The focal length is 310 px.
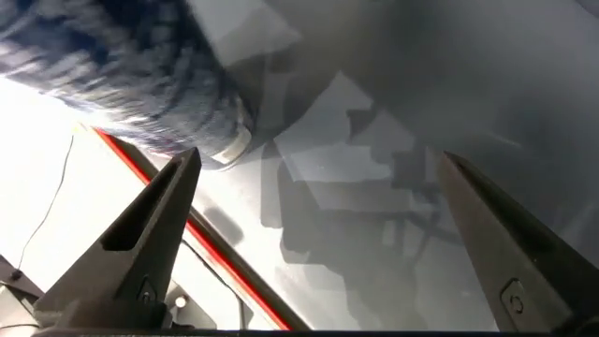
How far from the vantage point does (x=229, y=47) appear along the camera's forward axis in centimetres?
23.1

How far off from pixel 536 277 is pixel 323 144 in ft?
0.530

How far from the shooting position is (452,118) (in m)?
0.223

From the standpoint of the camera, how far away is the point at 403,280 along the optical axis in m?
0.205

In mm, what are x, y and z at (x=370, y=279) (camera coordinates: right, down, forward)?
(48, 75, 205)

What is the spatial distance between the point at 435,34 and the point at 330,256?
0.186 m

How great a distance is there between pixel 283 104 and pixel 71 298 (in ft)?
0.600

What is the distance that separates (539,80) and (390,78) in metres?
0.112

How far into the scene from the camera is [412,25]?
23.6 cm

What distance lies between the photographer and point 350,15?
23.8 centimetres

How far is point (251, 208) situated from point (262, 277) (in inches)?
1.88

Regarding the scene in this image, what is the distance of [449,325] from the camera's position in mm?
200

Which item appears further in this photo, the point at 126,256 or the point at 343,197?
the point at 343,197

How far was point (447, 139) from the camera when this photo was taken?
22.0 cm

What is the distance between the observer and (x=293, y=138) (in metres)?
0.222

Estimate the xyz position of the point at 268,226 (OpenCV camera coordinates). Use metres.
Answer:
(-0.021, 0.040, 0.213)

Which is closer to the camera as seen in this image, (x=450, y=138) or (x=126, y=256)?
(x=126, y=256)

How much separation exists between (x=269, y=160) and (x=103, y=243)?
148 mm

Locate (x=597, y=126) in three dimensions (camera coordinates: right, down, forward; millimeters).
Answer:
(218, -30, 221)

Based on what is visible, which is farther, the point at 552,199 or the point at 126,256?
the point at 552,199

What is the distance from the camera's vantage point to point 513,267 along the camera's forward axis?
78 mm
